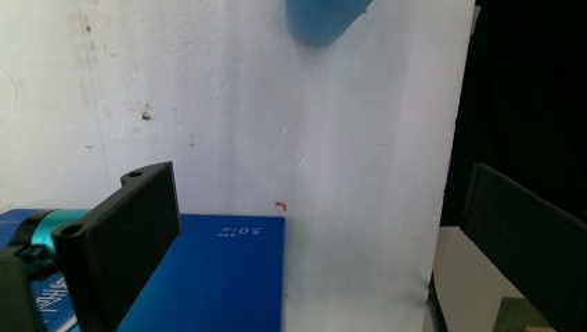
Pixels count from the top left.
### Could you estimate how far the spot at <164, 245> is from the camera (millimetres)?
89 mm

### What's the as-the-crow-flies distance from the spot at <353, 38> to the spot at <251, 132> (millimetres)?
110 mm

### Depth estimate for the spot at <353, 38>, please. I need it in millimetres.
233 mm

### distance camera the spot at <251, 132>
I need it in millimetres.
251 mm

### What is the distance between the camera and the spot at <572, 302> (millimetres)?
64 mm

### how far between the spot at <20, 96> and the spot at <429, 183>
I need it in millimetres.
350 mm

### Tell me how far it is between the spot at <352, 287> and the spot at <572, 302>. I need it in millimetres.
246 mm

